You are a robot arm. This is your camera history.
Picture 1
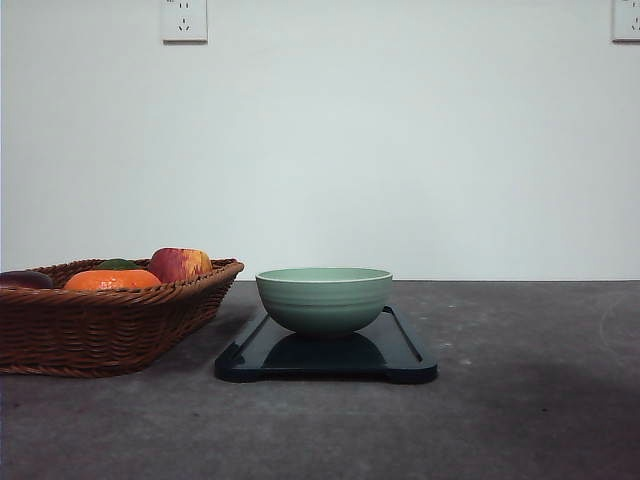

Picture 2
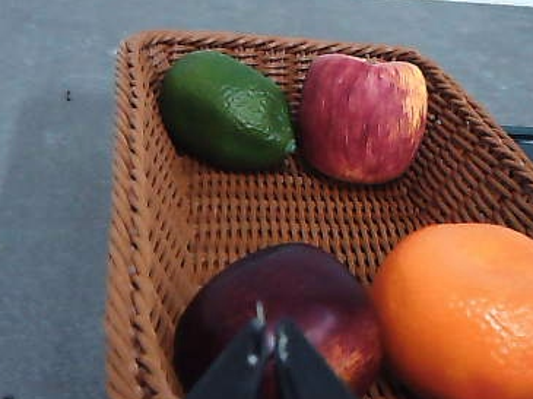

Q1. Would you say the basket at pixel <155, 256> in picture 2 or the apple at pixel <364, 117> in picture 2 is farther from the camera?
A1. apple

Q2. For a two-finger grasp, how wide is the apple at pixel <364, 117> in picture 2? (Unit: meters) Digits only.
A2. 0.069

